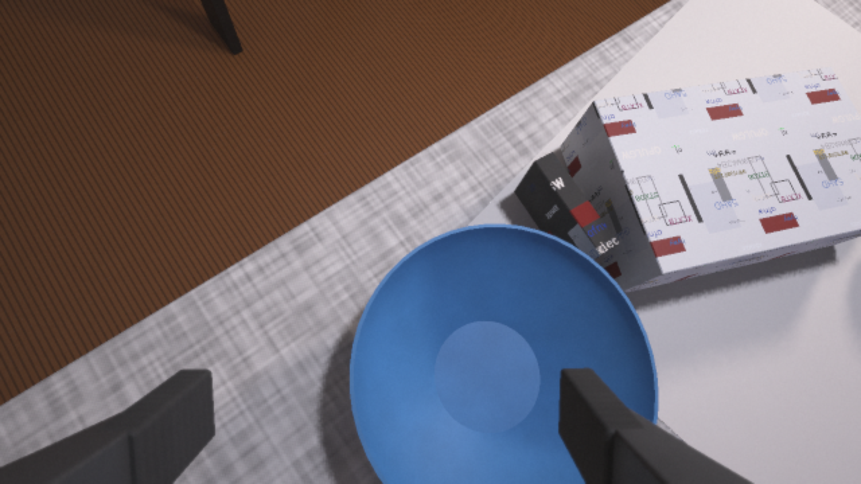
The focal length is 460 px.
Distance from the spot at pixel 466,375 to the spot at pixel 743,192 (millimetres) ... 260 millimetres
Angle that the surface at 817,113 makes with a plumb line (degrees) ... 90°
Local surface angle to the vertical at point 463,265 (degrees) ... 45°
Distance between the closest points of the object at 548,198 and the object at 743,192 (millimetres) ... 14 millimetres
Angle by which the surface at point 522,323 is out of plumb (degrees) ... 55°
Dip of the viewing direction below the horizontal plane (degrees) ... 70°
